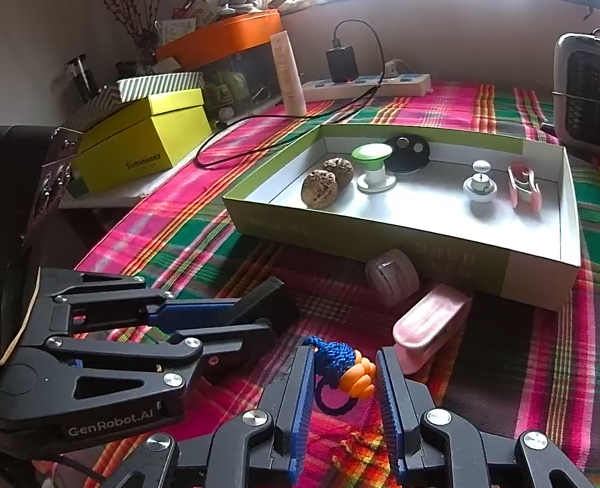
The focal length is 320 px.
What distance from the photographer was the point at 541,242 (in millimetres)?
164

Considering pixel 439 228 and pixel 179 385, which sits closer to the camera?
pixel 179 385

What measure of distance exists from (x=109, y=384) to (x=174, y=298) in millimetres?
75

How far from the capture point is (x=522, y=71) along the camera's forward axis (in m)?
0.441

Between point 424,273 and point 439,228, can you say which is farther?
point 439,228

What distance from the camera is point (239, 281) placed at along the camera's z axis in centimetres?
22.2

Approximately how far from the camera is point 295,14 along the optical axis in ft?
2.005

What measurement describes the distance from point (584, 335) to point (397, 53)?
0.641 metres

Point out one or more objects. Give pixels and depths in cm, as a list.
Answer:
- tray (543,270): 11.9 cm

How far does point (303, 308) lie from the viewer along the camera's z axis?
0.186m

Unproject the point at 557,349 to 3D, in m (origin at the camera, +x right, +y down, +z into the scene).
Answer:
(0.125, 0.050, 0.113)

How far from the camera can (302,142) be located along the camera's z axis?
307mm

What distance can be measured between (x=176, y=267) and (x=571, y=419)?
289 millimetres

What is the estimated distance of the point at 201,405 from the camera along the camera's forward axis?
0.152 m

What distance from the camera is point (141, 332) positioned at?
0.213 meters

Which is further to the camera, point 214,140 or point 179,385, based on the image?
point 214,140

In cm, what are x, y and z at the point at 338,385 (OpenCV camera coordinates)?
(1.3, 5.1, 10.8)

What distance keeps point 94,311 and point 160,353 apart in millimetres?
58
